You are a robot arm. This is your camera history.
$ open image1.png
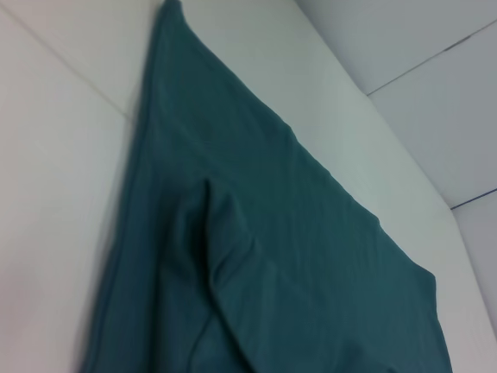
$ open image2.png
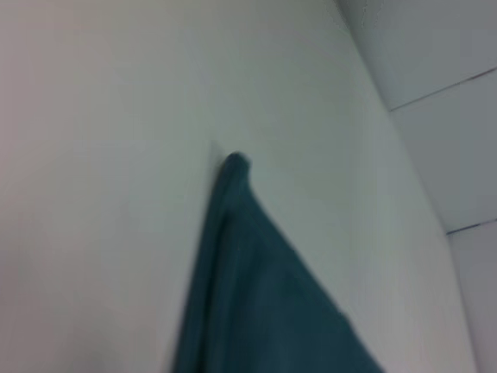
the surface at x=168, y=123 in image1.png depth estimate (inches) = 14.3
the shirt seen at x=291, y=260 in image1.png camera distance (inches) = 17.0
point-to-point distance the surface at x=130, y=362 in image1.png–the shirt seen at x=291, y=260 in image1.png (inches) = 8.2
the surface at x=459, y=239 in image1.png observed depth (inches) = 43.1
